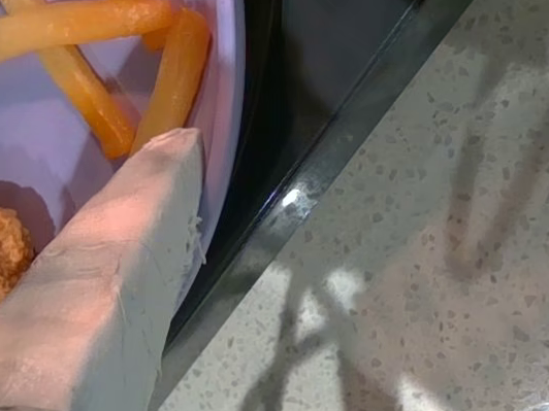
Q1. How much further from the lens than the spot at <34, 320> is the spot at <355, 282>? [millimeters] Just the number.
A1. 121

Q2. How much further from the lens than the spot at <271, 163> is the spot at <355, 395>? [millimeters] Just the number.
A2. 53

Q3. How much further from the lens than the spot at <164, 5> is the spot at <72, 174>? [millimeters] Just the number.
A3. 24

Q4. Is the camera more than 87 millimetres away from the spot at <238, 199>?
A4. Yes.

